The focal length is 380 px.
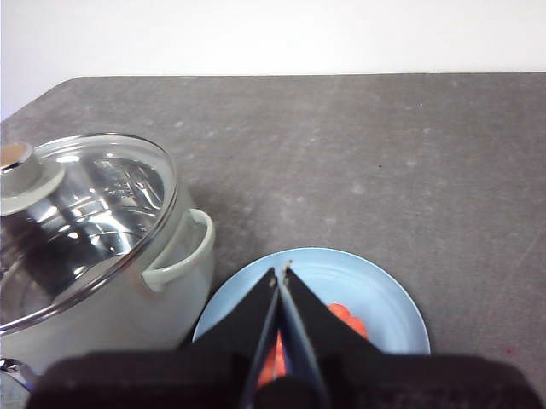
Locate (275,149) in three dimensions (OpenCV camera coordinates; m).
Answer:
(-0.007, -0.084, 0.596)

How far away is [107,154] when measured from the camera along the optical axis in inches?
15.81

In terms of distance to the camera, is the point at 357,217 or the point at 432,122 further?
the point at 432,122

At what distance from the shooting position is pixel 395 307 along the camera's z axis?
354 millimetres

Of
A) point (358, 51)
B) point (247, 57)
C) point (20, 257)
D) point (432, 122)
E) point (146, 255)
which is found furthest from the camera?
point (247, 57)

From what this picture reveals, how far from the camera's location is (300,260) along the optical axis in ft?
1.324

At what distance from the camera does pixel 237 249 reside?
452 millimetres

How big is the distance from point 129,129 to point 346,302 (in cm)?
53.8

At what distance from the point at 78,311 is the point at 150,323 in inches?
2.45

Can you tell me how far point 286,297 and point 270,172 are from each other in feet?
1.491

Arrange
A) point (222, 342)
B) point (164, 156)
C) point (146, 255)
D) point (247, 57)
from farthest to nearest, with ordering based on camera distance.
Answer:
point (247, 57) → point (164, 156) → point (146, 255) → point (222, 342)

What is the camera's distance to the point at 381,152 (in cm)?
54.9

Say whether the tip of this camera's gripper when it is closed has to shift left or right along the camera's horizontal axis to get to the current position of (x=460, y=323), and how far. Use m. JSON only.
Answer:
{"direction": "right", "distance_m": 0.160}

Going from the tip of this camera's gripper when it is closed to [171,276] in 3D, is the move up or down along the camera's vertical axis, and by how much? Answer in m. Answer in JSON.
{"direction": "down", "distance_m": 0.028}

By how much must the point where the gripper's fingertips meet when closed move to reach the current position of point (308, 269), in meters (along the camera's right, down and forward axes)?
(0.030, 0.044, 0.268)

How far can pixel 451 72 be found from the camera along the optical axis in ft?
2.267

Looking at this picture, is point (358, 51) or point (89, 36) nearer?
point (358, 51)

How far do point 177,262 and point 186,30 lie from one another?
649mm

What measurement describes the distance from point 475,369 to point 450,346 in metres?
0.315

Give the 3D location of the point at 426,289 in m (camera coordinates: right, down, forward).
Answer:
(0.142, 0.084, 0.375)

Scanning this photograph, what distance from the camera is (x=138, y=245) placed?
0.919ft

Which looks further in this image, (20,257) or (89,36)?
(89,36)

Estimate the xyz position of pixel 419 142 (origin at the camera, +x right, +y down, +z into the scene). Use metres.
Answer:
(0.199, -0.087, 0.550)

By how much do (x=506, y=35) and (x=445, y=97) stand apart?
14.2 centimetres

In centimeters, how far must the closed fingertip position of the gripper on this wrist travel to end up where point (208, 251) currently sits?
17.6

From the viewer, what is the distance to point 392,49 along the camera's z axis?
70.1 cm

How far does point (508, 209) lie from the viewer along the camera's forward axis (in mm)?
434
